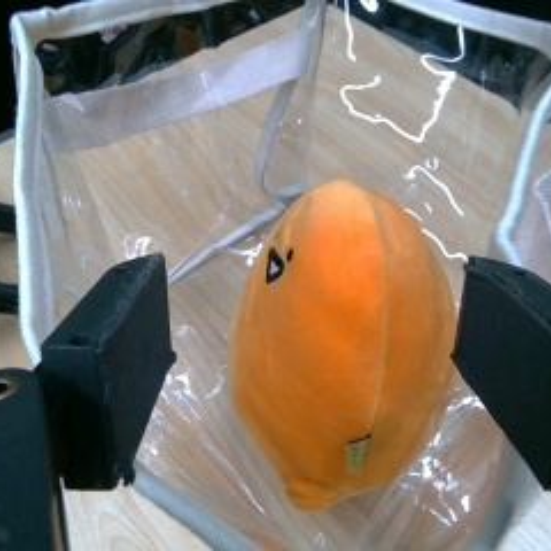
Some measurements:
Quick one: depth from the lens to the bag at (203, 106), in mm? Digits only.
287

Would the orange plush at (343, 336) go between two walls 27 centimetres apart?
Yep.

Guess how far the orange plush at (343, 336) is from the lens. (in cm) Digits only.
18.8

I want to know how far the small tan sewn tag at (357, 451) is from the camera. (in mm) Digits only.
198

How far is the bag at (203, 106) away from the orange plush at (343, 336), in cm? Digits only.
16.9

